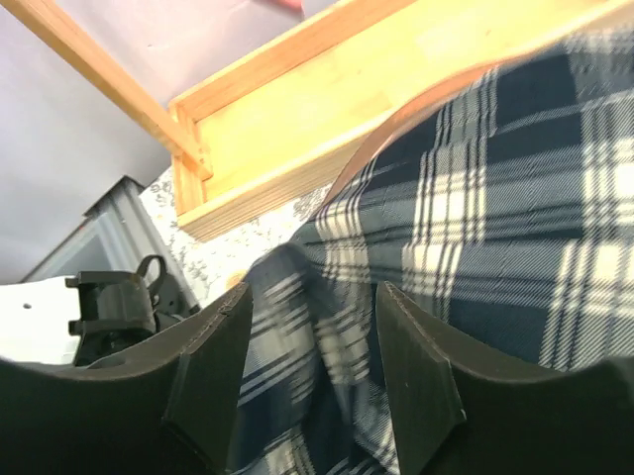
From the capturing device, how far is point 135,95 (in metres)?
0.440

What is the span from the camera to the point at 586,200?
165 millimetres

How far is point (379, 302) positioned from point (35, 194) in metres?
0.622

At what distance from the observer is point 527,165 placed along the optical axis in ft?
0.618

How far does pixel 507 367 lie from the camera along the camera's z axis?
0.230ft

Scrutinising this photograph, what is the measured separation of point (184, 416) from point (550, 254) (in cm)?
15.9

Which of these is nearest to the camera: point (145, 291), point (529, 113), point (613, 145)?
point (613, 145)

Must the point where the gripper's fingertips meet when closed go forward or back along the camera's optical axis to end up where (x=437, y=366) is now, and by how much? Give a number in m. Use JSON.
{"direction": "back", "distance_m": 0.076}

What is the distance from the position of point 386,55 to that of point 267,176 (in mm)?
239

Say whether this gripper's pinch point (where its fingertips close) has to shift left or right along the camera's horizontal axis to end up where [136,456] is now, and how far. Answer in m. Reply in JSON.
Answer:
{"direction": "left", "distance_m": 0.027}

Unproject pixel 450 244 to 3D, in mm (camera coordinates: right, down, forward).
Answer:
(68, 2, 198)

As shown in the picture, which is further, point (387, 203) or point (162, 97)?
point (162, 97)

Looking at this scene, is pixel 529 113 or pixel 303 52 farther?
pixel 303 52

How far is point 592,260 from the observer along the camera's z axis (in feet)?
0.513

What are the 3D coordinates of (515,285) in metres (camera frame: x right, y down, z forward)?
(0.088, 0.019, 0.171)

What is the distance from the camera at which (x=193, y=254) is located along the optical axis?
20.33 inches

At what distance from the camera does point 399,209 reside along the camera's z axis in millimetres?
232

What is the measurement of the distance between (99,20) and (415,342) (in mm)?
571

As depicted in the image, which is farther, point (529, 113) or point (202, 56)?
point (202, 56)

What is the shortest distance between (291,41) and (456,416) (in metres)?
0.582

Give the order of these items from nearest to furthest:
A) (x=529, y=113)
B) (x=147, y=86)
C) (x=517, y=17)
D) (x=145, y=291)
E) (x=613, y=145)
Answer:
(x=613, y=145), (x=529, y=113), (x=145, y=291), (x=517, y=17), (x=147, y=86)

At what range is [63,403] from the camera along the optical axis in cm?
4.4

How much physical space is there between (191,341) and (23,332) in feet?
0.981

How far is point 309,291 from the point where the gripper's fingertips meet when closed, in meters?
0.071

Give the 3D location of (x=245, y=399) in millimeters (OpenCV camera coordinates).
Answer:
(-36, 79, 194)

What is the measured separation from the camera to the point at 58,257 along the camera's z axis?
24.88 inches

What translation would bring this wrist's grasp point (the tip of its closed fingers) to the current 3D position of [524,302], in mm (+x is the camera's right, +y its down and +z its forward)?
(90, 7, 17)
